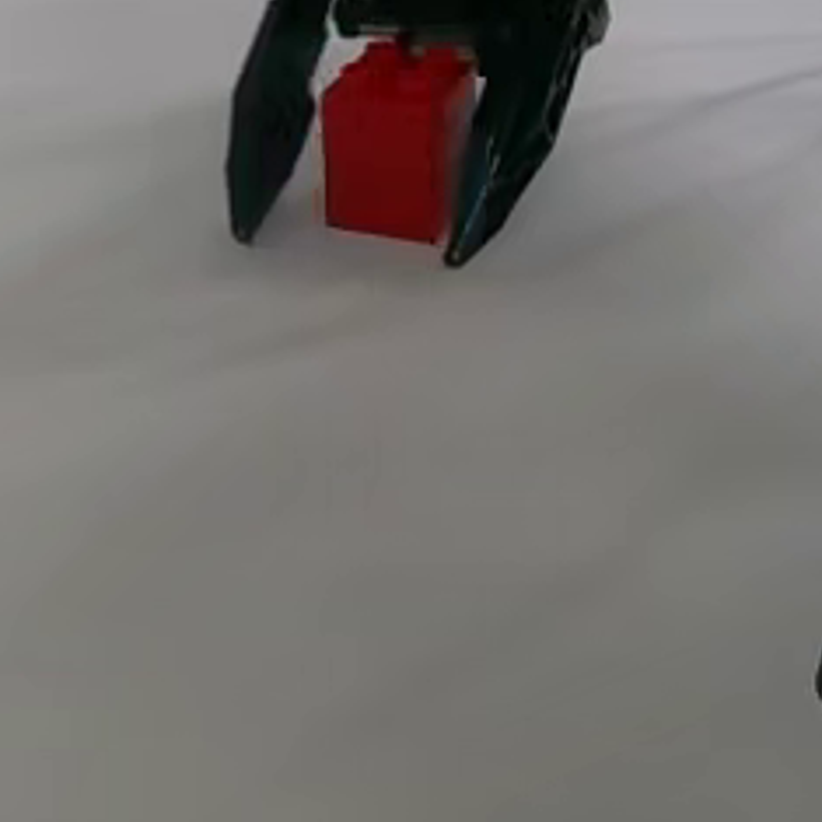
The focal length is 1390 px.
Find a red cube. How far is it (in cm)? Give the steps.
Location: (400, 134)
Opposite edges: (373, 233), (405, 44)
Span in pixels = √((405 - 373)² + (233 - 44)²) = 192 px
Actual span ≈ 4.9 cm
Depth = focal length · actual span / span in pixels = 1390 · 4.9 / 192 = 35.5 cm
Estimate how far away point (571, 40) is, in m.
0.360
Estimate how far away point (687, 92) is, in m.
0.419
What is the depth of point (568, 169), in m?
0.390
